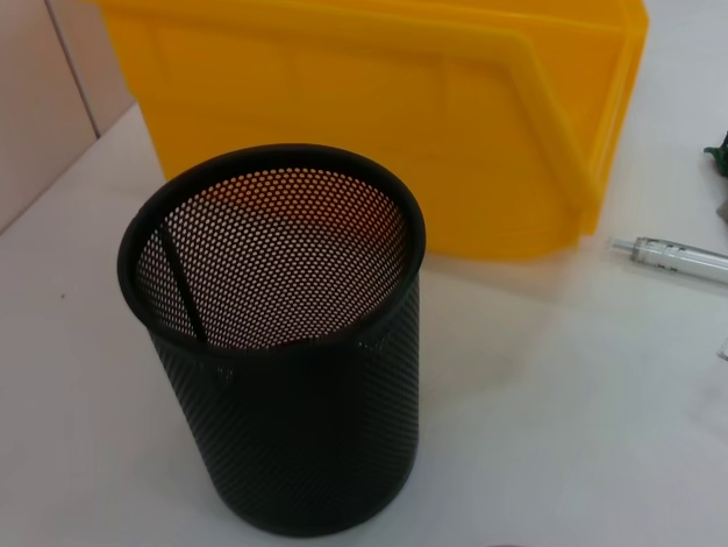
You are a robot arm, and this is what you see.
Operator: What depth does the camera see point (383, 413) at (centimetres)? Number only.
Robot: 20.4
Operator: Find the distance between point (471, 466) and the camera. In centimetres, please. Number only.
Robot: 25.3
Operator: Estimate the true distance between point (283, 242) and point (340, 264). In centimetres, please. Number only.
Robot: 2.1
Operator: More than 10 centimeters between the camera and point (340, 264)? (Y/N)
Robot: Y.
Operator: What's the depth of point (283, 242) in this frame (centimetres)? Number only.
Robot: 24.4
Operator: What's the camera depth reading for point (685, 400) (centimetres)? Number only.
Robot: 26.8
Operator: Tell me how far into the scene point (119, 213) sits, measured from the camera. In centimetres, please. Number only.
Robot: 35.7
Operator: How far away does point (142, 211) sit from the point where this was shot (centimetres)? Number only.
Robot: 19.9
